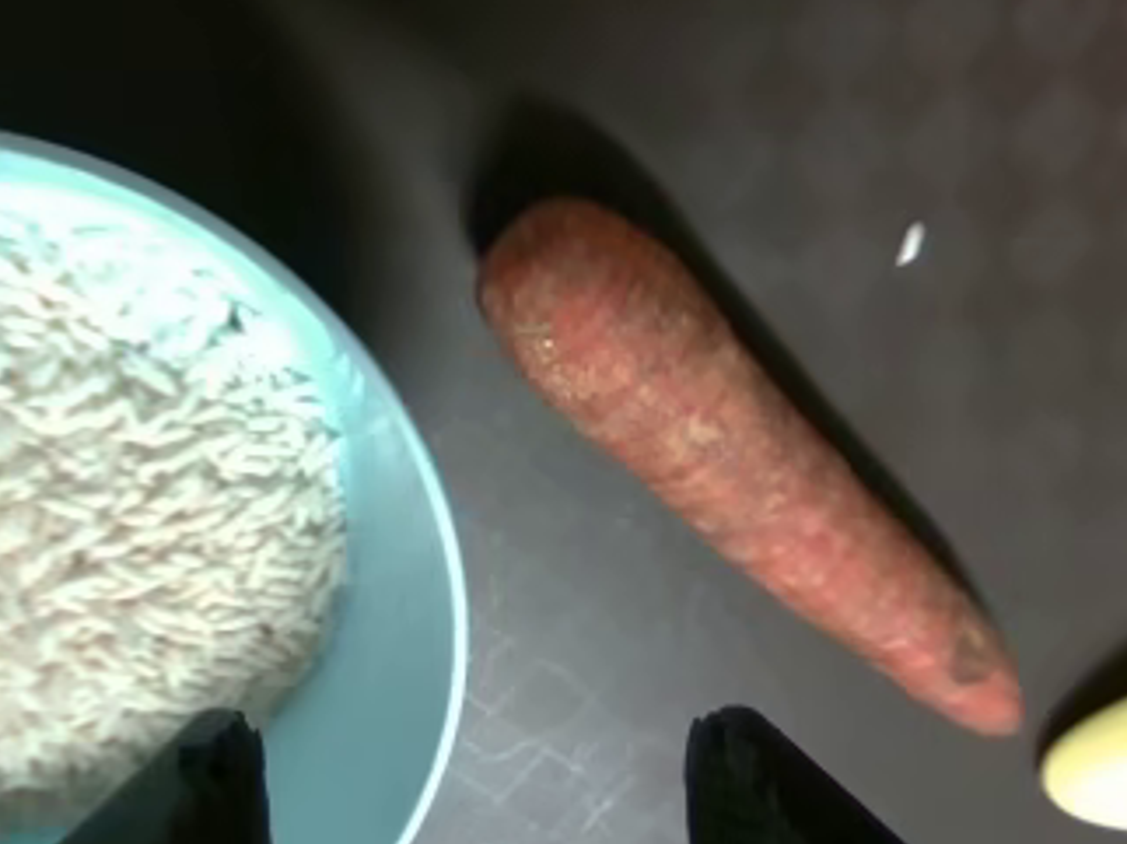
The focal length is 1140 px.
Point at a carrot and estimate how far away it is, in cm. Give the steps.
Position in the image: (610, 327)
Opposite edges: (705, 535), (811, 429)
Apparent size = √((811 − 705)² + (535 − 429)²) = 150 px
Actual size ≈ 2.1 cm
Distance from the camera = focal length × actual size ÷ apparent size = 1140 × 2.1 ÷ 150 = 16.0 cm
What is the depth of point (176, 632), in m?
0.17
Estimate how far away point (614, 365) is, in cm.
15.0
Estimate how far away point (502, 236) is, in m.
0.15
